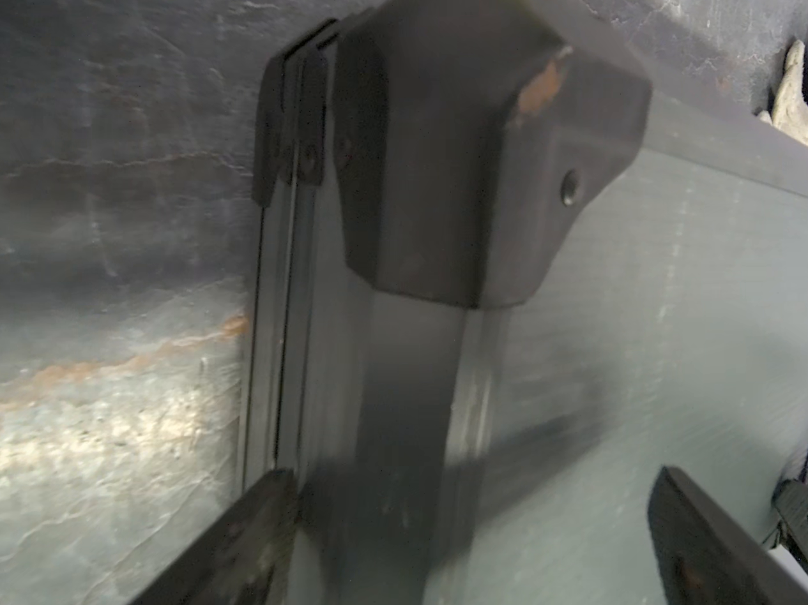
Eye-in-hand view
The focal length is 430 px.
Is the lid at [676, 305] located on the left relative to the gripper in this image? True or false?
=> False
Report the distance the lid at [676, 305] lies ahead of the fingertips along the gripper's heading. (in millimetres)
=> ~33 millimetres
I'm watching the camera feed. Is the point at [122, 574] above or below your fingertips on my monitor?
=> Below
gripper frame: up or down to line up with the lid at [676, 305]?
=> Up
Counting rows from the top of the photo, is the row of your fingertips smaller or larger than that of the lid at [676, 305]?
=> Larger
